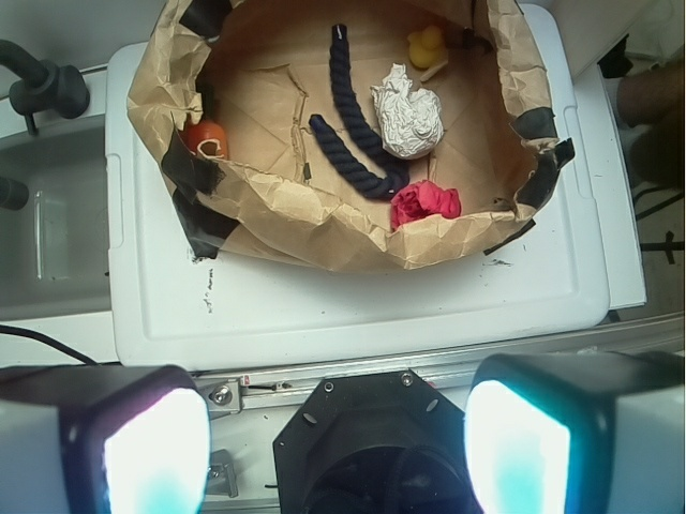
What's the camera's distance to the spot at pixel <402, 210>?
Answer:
Roughly 27.4cm.
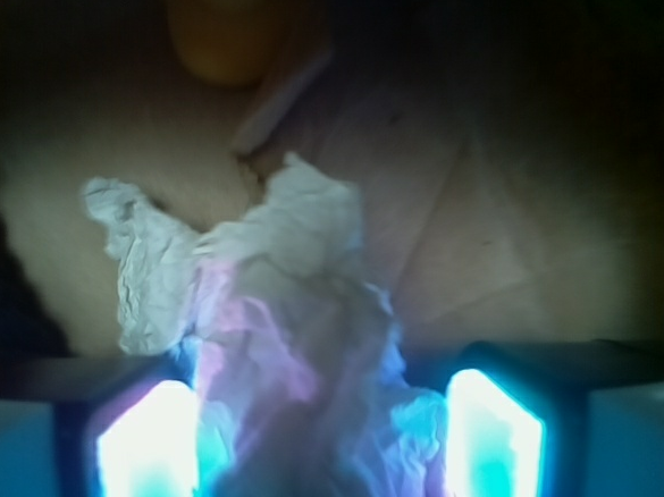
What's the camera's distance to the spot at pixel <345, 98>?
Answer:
Roughly 8.5cm.
